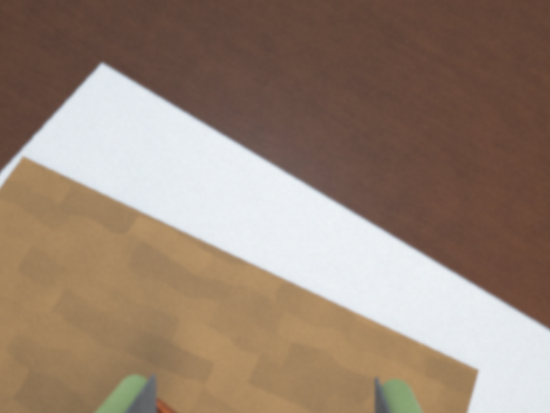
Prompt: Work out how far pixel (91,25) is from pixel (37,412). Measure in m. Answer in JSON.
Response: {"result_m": 1.28}

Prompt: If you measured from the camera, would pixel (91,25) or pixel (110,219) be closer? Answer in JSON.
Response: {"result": "pixel (110,219)"}

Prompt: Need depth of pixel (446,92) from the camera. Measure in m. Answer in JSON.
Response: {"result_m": 1.35}

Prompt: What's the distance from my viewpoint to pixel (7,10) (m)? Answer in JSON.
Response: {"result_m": 1.31}

